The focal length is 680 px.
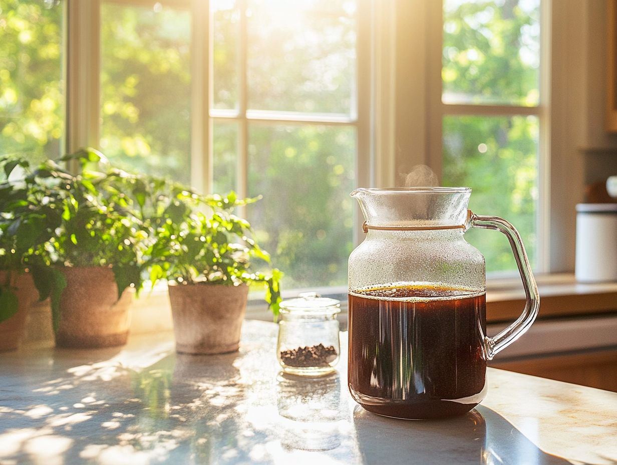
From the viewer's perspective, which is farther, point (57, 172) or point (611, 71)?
point (611, 71)

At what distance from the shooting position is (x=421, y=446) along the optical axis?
0.75 meters

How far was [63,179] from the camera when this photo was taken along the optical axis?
4.11 ft

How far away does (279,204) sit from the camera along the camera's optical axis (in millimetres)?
1915

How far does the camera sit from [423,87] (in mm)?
2029

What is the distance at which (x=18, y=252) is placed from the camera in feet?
4.01

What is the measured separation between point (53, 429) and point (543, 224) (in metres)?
1.86

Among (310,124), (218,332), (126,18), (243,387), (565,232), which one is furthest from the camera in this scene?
(565,232)

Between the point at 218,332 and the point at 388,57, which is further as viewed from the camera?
the point at 388,57

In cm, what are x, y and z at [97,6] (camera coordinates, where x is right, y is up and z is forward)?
(-49, 53, 159)

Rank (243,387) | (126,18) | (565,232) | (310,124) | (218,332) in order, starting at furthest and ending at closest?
(565,232) > (310,124) > (126,18) > (218,332) > (243,387)

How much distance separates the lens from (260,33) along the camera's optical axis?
188 centimetres

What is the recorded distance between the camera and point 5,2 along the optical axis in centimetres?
147

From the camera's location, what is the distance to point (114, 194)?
135 centimetres

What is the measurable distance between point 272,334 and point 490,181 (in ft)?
3.54

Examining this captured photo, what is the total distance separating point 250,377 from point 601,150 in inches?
67.4

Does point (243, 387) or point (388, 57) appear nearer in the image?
point (243, 387)

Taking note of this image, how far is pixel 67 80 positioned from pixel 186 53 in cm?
30

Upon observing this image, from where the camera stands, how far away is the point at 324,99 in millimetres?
1971

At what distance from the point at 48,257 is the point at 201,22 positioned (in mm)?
738

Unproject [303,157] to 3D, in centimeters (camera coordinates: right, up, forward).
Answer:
(-1, 21, 194)

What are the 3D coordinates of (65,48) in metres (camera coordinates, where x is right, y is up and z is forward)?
(-0.56, 0.42, 1.57)

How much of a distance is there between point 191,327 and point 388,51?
1115 mm
